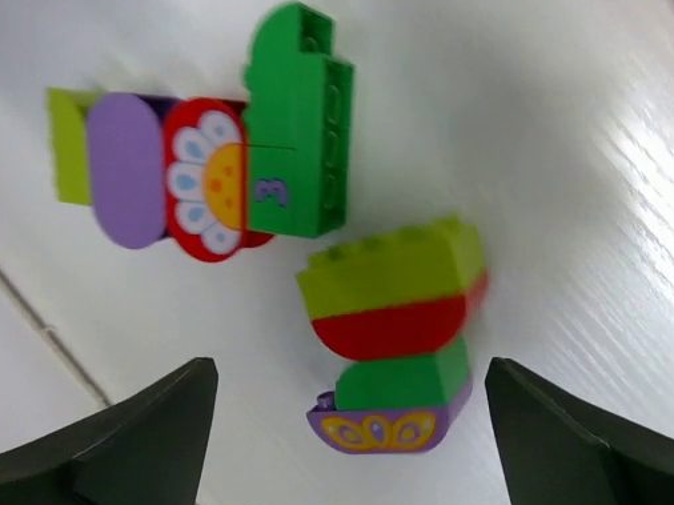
Does the yellow-green brick @ x=413, y=264 sit on the left-hand side of the gripper in this picture? (yes/no)

no

The green brick @ x=422, y=380 sits on which side of the fingers, left or right?

right

What's the along-axis gap between the gripper tips and the green brick @ x=422, y=380 (inches)? Leave out the unit.

0.7

Along the line the hand is pointing, how far ahead of the fingertips does the yellow-green brick @ x=413, y=264 lie (inches)? Leave out the unit.

1.6

